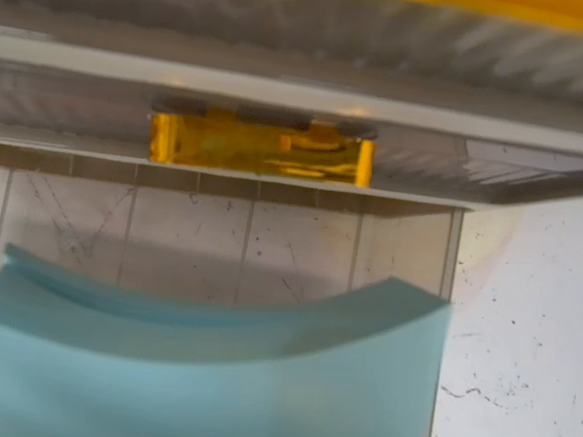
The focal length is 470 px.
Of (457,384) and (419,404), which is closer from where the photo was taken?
(419,404)

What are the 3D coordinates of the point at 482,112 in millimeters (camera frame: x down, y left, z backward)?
(-16, -30, -84)

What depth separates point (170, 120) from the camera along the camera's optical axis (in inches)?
3.70

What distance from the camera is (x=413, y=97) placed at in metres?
0.080

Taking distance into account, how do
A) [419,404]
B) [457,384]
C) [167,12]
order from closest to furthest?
[167,12]
[419,404]
[457,384]

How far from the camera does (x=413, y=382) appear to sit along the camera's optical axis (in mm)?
80

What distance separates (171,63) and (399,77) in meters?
0.036

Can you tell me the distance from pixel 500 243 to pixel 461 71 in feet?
0.731

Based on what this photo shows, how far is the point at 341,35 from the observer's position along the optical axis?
0.068 metres

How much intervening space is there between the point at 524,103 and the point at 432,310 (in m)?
0.036

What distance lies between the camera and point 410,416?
8.2 centimetres

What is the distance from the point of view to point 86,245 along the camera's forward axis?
210mm

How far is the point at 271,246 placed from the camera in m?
0.233

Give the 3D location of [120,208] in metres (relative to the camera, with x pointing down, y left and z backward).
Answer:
(-0.005, 0.083, -0.216)

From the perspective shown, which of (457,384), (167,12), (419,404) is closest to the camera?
(167,12)

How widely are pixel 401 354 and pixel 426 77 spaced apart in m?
0.041

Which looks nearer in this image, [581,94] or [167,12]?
[167,12]

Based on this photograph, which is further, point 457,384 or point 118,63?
point 457,384

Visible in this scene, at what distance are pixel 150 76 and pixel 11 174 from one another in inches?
6.69

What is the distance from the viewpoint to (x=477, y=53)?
0.239 ft

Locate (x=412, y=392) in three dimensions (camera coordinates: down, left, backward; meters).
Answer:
(0.026, -0.019, -0.081)

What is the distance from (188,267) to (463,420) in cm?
16.4

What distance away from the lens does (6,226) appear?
0.199 m
